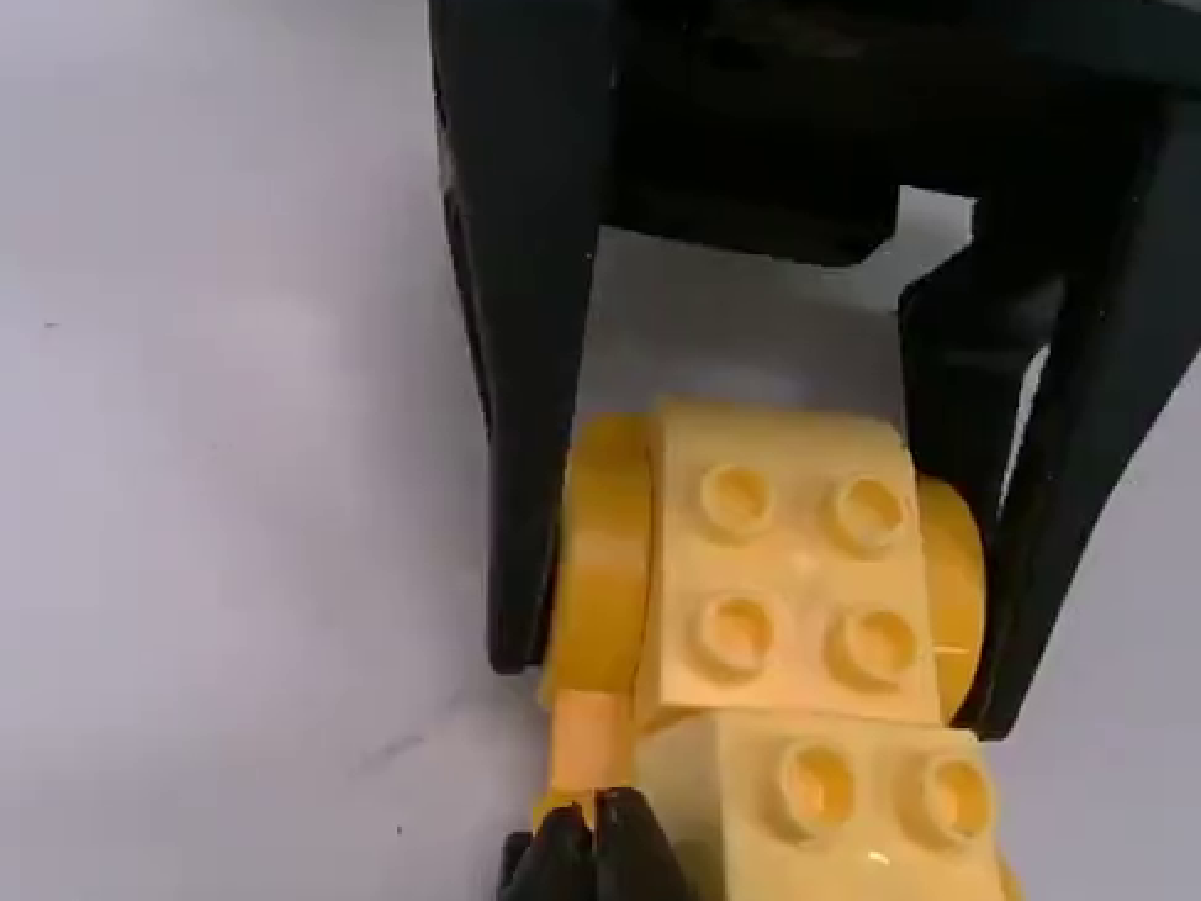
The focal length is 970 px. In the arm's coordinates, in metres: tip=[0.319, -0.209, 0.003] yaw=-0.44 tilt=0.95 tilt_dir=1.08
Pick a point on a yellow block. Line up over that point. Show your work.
Yellow block: pixel (787, 588)
Where the gripper would land: (575, 897)
Offset right in the image ≈ 0.022 m
Offset up in the image ≈ 0.028 m
Image right, in the arm's axes = (cos(yaw), sin(yaw)) = (cos(-0.44), sin(-0.44)) = (0.905, -0.426)
Image up, in the arm's axes = (-sin(yaw), cos(yaw)) = (0.426, 0.905)
Move = offset right · image right + offset up · image up = 0.022 · (0.905, -0.426) + 0.028 · (0.426, 0.905) = (0.032, 0.016) m
Target = tip + move = (0.319, -0.209) + (0.032, 0.016) = (0.351, -0.193) m
Length of the move = √(0.032² + 0.016²) = 0.036 m
Lined up before moving (within 0.02 m)? 0.036 ≥ 0.02, so no
